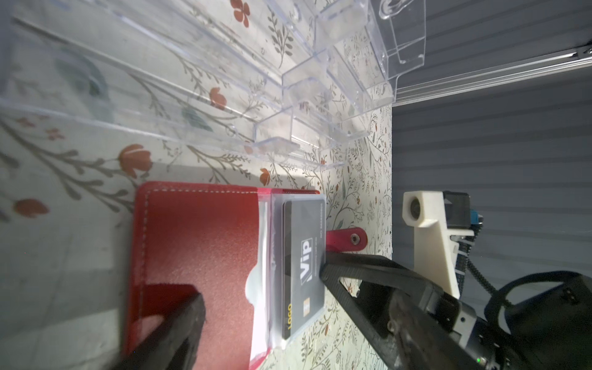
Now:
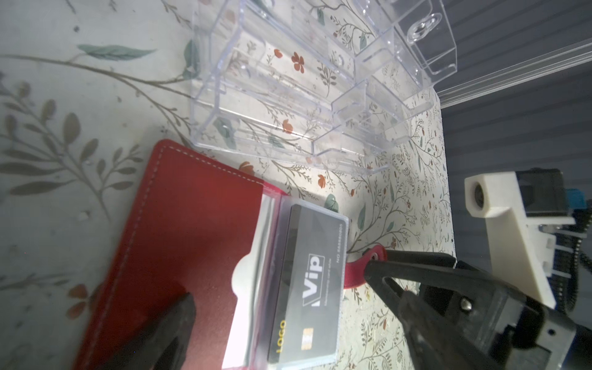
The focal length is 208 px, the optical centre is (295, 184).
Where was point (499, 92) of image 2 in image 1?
[441, 98]
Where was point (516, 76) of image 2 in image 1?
[455, 86]
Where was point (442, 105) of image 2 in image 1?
[393, 104]
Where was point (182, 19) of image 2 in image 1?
out of view
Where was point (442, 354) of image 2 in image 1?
on the gripper
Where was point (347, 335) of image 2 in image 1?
[285, 356]
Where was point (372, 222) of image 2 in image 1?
hidden
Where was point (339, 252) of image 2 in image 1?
moved
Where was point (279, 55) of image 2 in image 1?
out of view
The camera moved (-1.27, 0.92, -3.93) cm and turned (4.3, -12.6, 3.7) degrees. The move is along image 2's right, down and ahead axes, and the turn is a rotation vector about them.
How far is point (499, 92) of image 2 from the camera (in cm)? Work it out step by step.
Match in image 1: (441, 98)
Lens distortion: small
Corrected for the turn = (441, 98) rotated by (-4.3, 12.6, -3.7) degrees = (509, 88)
Shift in x = 509 - 499 = 10 px
Pixels from centre = 509 - 295 = 214 px
Depth = (focal length * move right - pixels from centre * move ahead) / shift = (208 * (-1.27) - 214 * (-3.93)) / 10 = (-264.16 - (-841.02)) / 10 = 576.86 / 10 = 57.7 cm
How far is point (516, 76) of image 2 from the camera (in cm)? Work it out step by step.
Match in image 1: (455, 86)
Lens distortion: small, but non-square pixels can throw off triangulation
Depth by eye ≈ 54.7 cm
